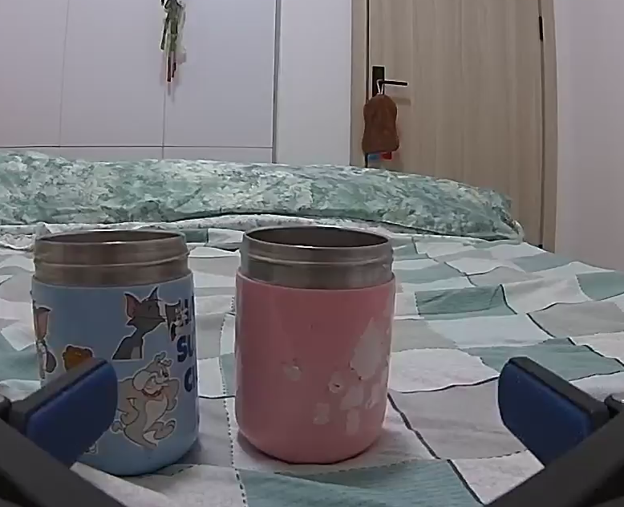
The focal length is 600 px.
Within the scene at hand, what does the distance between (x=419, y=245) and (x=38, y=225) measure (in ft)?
2.336

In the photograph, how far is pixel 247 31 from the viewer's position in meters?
2.248

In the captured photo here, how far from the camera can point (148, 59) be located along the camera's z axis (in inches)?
87.28

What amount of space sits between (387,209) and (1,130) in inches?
70.08

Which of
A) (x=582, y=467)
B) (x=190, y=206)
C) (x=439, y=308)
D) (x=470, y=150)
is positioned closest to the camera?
(x=582, y=467)

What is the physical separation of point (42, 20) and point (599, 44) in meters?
2.260

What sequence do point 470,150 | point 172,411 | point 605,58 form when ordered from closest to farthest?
1. point 172,411
2. point 605,58
3. point 470,150

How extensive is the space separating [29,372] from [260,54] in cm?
208.8

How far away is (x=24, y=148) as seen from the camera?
2.199 metres

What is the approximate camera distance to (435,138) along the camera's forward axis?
7.835 ft

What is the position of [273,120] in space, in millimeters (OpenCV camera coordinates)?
(-149, -517, 2305)

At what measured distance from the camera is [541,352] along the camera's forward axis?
0.465m

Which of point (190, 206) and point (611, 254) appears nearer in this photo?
point (190, 206)

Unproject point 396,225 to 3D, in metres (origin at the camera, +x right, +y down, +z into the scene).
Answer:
(0.165, -0.055, 1.163)

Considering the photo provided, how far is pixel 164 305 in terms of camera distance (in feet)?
0.880

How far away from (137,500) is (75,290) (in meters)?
0.095

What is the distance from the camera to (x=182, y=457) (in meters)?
0.285

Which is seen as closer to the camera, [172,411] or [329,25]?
[172,411]

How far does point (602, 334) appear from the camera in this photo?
495mm

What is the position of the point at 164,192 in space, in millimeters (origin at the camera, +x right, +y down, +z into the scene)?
(-289, -119, 1154)

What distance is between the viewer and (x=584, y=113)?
7.456ft

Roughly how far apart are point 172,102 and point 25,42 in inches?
27.05

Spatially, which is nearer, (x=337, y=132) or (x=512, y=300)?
(x=512, y=300)
